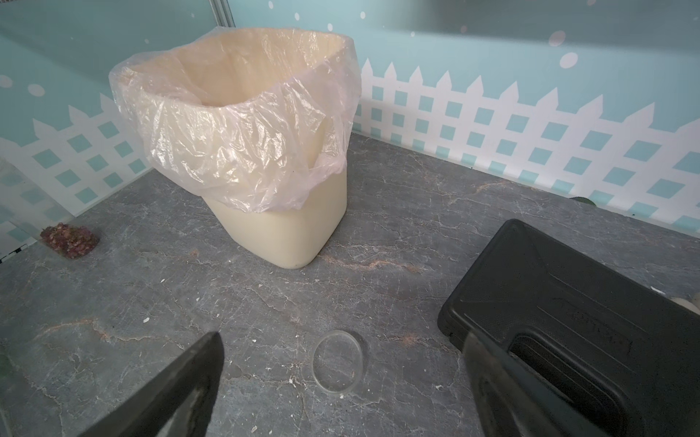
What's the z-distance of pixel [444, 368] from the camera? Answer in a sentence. I'd say 29.8 cm.
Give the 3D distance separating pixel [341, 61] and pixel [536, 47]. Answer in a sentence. I'd say 35.9 cm.
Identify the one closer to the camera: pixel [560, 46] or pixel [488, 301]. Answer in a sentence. Pixel [488, 301] is the nearer one.
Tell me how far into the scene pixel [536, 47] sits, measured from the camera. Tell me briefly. About 39.7 cm from the camera.
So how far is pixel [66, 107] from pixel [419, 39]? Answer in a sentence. I'd say 73.6 cm.
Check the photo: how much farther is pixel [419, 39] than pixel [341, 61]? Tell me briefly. Roughly 22.2 cm.
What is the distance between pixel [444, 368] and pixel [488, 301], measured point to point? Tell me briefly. 9.4 cm or so.
